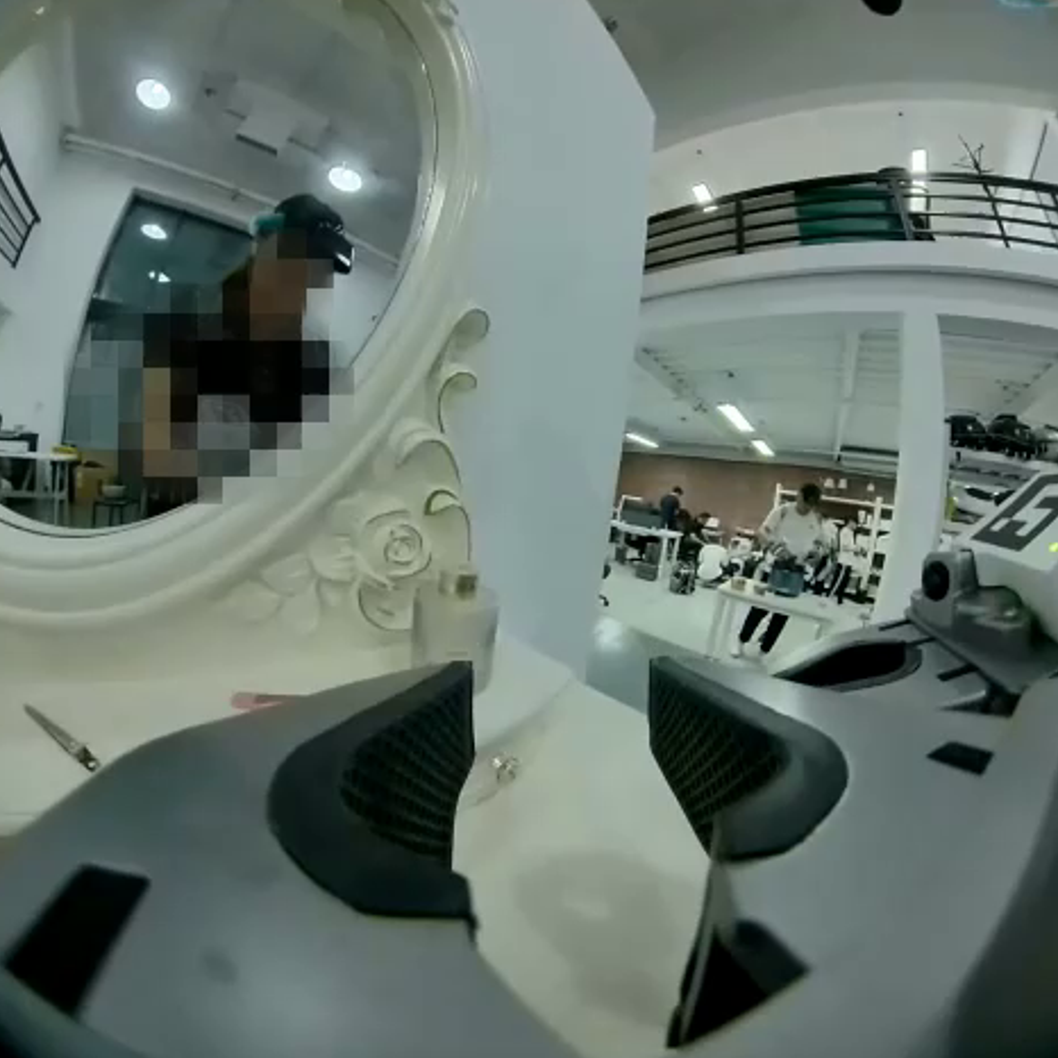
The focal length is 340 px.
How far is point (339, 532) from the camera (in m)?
0.240
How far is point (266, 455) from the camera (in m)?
0.191
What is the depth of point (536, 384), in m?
0.440
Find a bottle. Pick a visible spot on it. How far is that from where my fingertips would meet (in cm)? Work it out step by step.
Where the fingertips would meet: pixel (579, 654), depth ≈ 11.0 cm
Bottle: pixel (455, 616), depth ≈ 23.2 cm
Forward = object depth − fingertip depth = 23.2 − 11.0 = 12.2 cm
Right of the fingertips ≈ -8.0 cm
Down from the fingertips ≈ 3.2 cm
Straight-line distance = √(forward² + right² + down²) = √(12.2² + (-8.0)² + 3.2²) = 14.9 cm
